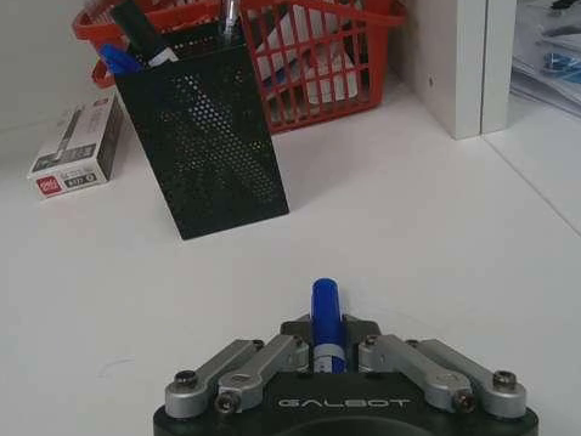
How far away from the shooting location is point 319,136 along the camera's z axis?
360mm

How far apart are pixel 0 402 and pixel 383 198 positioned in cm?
22.1

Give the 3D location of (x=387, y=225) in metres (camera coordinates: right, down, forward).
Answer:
(0.054, 0.004, 0.264)

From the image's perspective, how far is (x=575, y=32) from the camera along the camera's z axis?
0.33 meters

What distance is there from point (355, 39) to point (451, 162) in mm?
111

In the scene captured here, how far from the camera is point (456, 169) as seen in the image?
29.5 centimetres

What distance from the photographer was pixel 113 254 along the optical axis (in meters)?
0.29

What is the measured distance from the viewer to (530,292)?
210 millimetres

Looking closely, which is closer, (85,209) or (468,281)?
(468,281)

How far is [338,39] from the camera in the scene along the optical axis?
1.086 feet

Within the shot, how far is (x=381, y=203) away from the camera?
0.924 feet

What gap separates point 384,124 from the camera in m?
0.35

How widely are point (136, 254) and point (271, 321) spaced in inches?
4.19

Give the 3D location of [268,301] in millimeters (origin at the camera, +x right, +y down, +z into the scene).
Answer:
(-11, 42, 235)

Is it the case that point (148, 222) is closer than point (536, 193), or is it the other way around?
point (536, 193)

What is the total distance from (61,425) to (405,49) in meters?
0.34

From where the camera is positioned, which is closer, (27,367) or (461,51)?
(27,367)

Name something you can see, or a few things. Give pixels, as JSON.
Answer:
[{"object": "blue pen", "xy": [325, 318]}, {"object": "black mesh holder", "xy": [207, 134]}]
